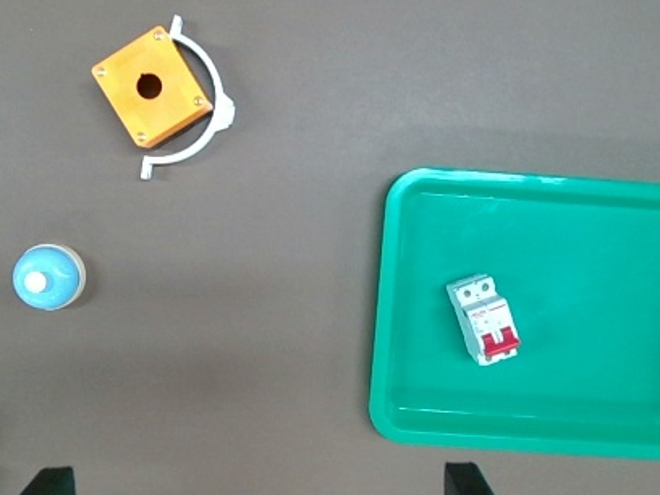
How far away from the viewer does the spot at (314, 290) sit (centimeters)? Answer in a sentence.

Measured from the camera, the spot at (314, 290) is 60.8 cm away.

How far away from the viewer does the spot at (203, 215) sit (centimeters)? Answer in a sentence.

Measured from the camera, the spot at (203, 215) is 59.6 cm away.

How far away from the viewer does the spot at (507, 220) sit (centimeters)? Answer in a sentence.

Measured from the camera, the spot at (507, 220) is 60.9 cm away.

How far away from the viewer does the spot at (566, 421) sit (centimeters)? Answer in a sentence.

Measured from the camera, the spot at (566, 421) is 62.3 cm away.

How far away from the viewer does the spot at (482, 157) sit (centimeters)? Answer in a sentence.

Measured from the camera, the spot at (482, 157) is 60.3 cm away.

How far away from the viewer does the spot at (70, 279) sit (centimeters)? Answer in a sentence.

Measured from the camera, the spot at (70, 279) is 56.7 cm away.

